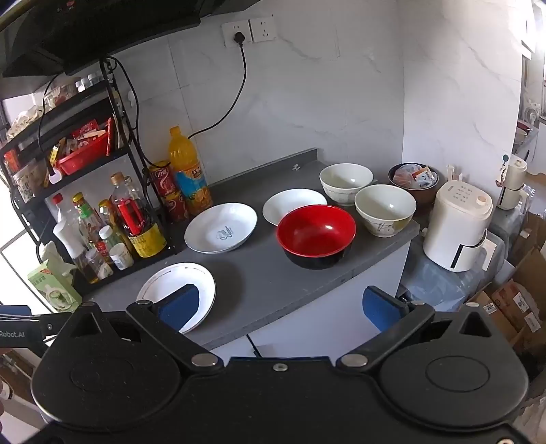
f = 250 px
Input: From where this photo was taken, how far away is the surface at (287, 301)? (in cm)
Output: Around 48.0 centimeters
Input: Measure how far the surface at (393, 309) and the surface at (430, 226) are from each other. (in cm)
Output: Around 80.2 centimeters
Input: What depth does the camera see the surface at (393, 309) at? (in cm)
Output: Around 9.7 centimeters
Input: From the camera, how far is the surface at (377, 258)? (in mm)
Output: Around 547 millimeters
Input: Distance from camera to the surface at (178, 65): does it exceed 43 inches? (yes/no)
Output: No
